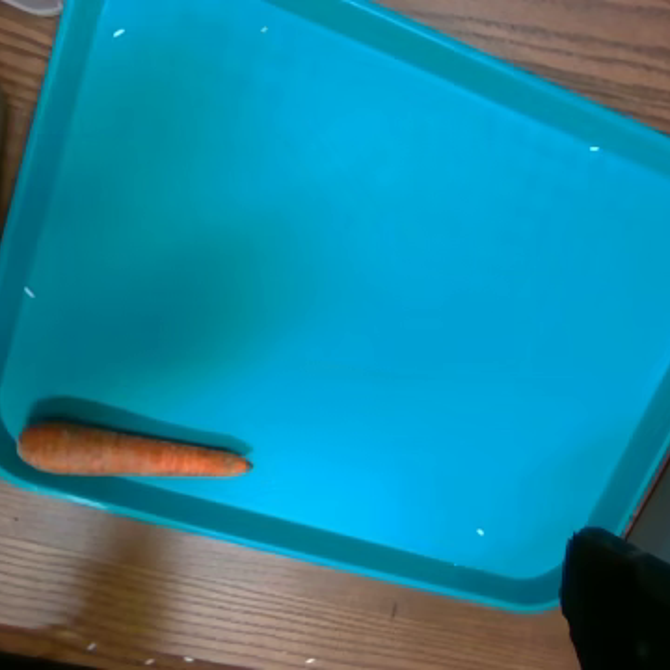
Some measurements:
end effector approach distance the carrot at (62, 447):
0.197 meters
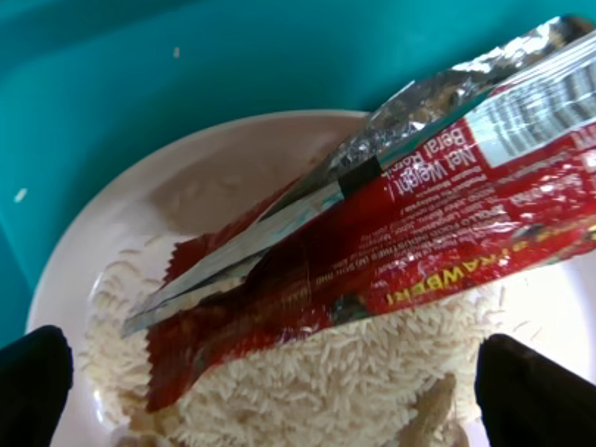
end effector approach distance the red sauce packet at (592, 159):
0.013 meters
